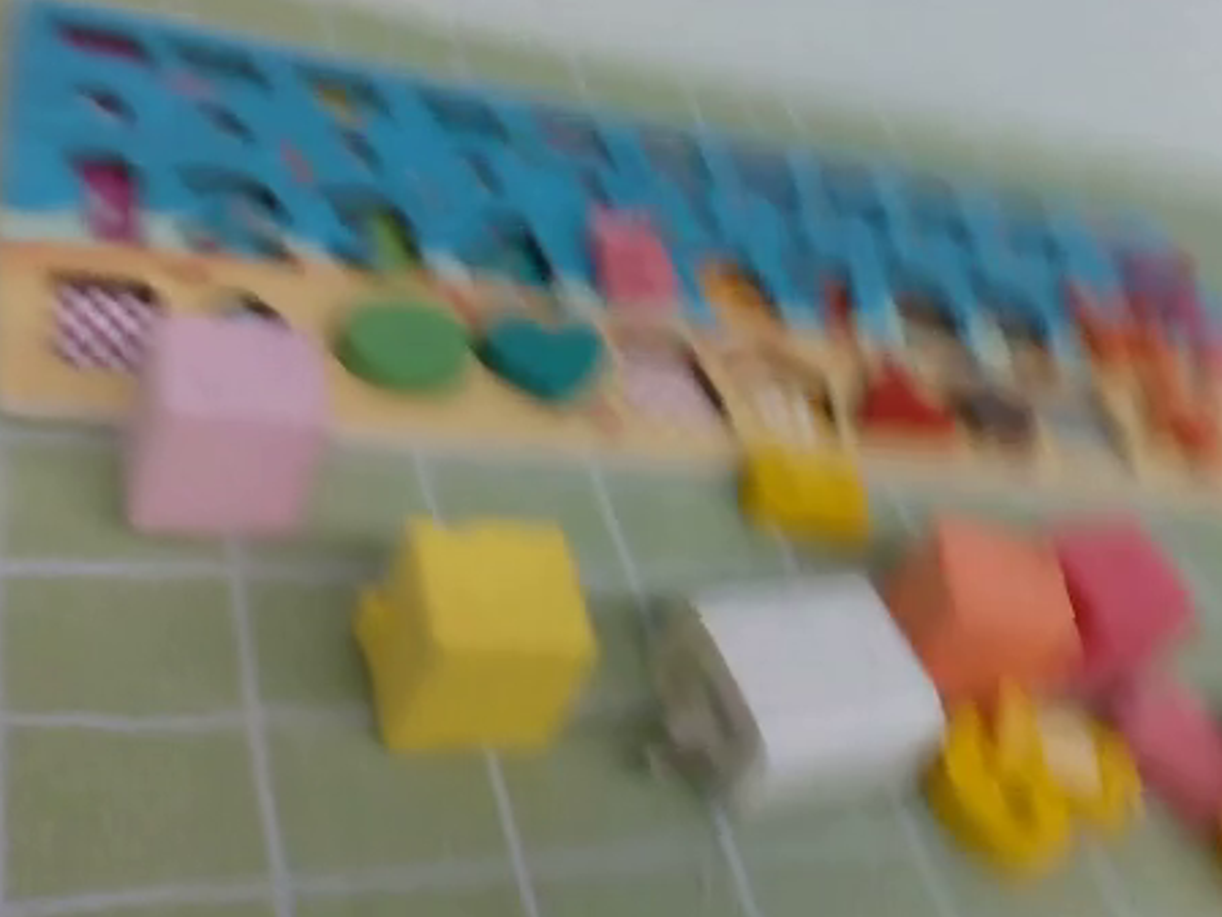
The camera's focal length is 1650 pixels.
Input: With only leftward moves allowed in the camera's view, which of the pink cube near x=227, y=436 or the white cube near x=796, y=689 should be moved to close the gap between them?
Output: the white cube
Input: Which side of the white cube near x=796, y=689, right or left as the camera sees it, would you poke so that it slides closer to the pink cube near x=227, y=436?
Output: right
